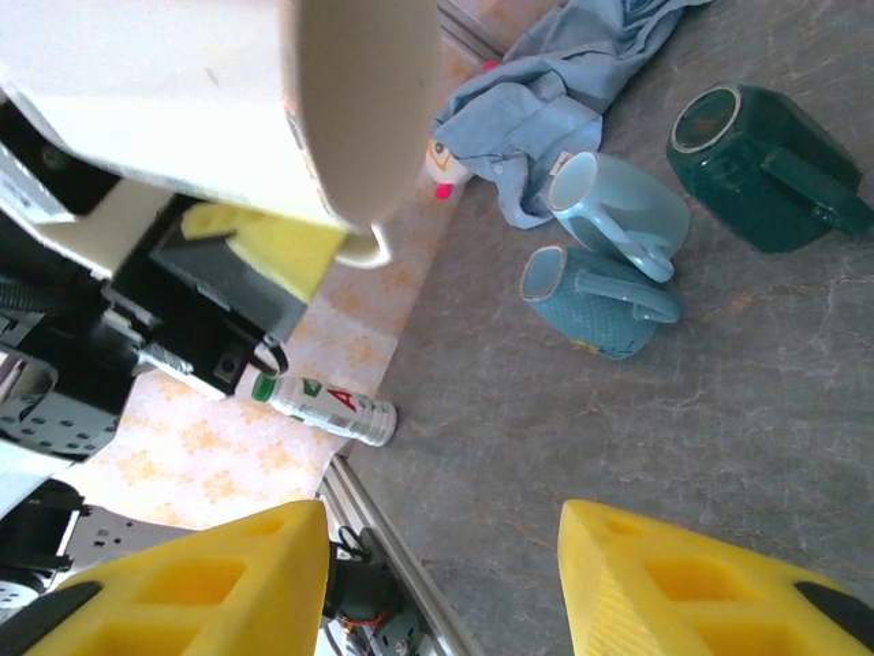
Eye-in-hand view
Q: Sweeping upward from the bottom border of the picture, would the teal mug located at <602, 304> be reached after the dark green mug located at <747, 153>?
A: no
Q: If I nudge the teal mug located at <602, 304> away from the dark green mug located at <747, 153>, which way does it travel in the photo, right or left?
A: left
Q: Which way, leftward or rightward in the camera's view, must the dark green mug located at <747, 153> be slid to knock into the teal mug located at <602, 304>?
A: leftward
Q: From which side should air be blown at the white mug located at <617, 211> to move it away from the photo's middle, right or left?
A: left
